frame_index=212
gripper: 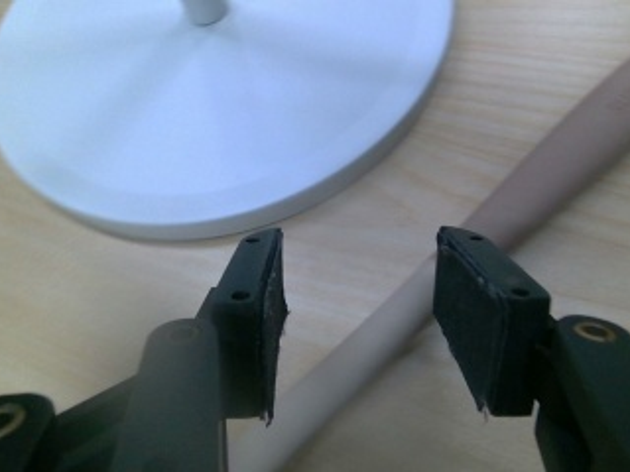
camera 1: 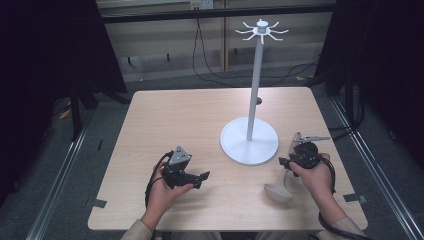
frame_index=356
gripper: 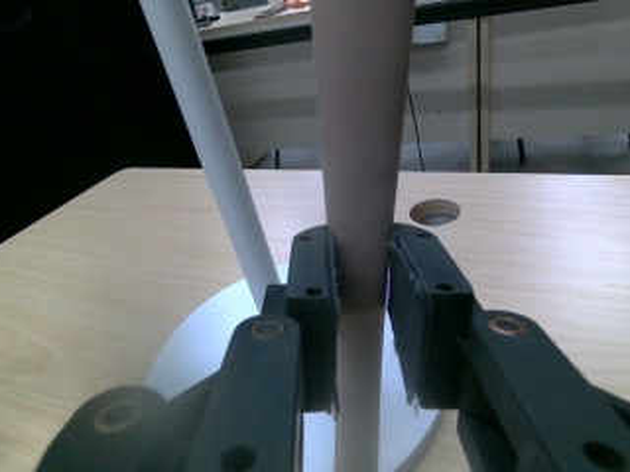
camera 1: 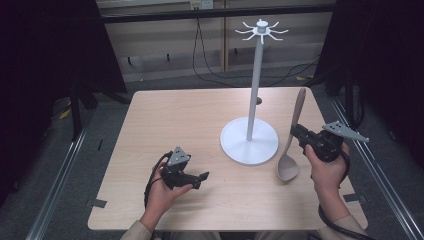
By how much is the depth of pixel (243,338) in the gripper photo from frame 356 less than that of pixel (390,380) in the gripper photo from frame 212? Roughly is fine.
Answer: 6 cm
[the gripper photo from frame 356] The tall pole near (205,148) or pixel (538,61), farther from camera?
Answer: pixel (538,61)
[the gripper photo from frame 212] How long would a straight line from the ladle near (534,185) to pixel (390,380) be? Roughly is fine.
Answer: 8 cm
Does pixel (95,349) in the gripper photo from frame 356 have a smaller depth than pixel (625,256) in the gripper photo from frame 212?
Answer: no
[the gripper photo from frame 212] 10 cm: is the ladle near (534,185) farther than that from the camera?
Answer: yes
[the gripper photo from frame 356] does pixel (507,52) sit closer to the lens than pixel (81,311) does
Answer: no
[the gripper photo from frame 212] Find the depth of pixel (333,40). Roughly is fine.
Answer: 17 cm
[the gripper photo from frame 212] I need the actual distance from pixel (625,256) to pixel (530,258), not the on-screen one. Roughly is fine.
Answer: 3 cm
